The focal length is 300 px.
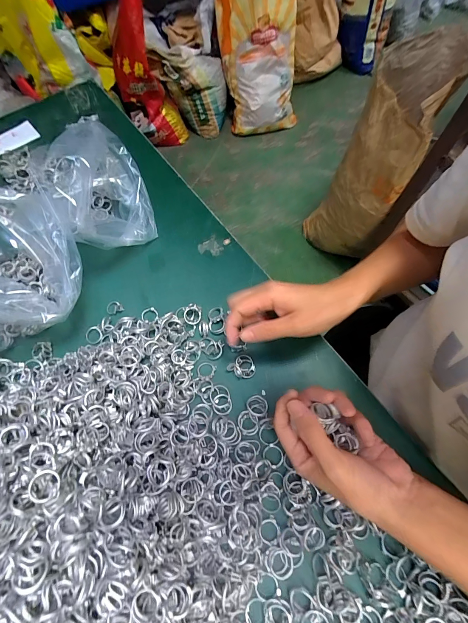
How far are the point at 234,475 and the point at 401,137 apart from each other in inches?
31.10

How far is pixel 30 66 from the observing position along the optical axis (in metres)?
1.106

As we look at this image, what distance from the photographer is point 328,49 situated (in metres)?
1.740

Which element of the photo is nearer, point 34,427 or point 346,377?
point 34,427

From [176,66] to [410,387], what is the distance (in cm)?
175.9

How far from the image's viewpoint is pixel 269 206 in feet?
4.754

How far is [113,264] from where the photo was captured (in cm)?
39.7

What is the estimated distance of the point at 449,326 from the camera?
216 mm

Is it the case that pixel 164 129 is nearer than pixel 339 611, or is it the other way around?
pixel 339 611

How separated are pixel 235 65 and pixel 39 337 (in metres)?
1.651

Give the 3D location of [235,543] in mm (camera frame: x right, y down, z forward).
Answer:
(1, 204, 261)

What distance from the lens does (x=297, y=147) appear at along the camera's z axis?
1614 millimetres

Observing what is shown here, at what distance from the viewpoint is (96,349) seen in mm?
328

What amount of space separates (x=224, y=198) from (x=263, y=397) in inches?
51.66

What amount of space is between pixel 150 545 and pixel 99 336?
223 millimetres

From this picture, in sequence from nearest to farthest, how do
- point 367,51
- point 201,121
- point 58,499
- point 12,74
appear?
1. point 58,499
2. point 12,74
3. point 201,121
4. point 367,51

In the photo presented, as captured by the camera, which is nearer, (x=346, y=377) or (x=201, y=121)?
(x=346, y=377)

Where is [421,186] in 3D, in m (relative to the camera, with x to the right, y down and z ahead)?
(0.459, -0.307, 0.752)

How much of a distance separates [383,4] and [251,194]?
1244mm

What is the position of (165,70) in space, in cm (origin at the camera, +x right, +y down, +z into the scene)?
(-32.3, -113.3, 140.7)

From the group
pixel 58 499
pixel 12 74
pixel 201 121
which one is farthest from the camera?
pixel 201 121

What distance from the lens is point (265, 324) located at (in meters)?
0.295

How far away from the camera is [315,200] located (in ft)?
4.666
